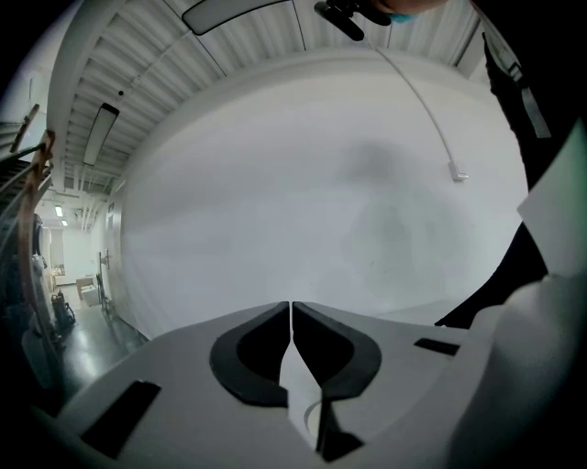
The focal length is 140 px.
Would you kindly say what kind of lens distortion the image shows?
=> Strong fisheye distortion
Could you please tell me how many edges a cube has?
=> Twelve edges
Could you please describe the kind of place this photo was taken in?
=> It appears to be an indoor industrial or workshop-like space with a large plain white wall.
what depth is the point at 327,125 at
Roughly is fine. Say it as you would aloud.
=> Fifty-three centimetres
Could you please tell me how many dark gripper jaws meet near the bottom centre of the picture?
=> There are two dark jaws.
